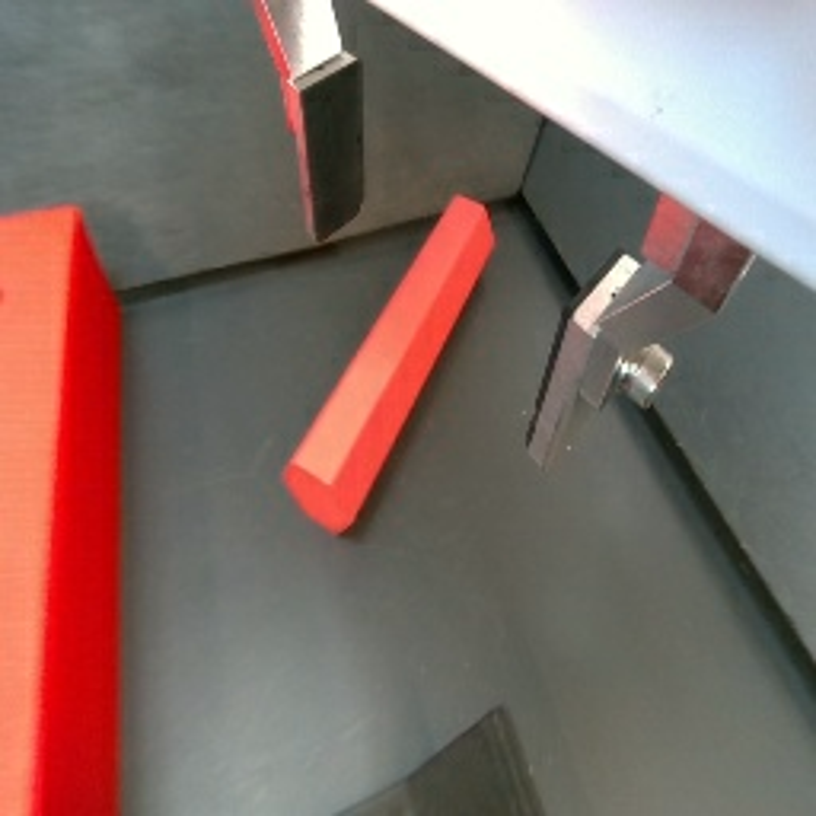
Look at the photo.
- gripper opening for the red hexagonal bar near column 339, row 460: 32mm
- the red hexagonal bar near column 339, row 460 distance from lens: 188mm
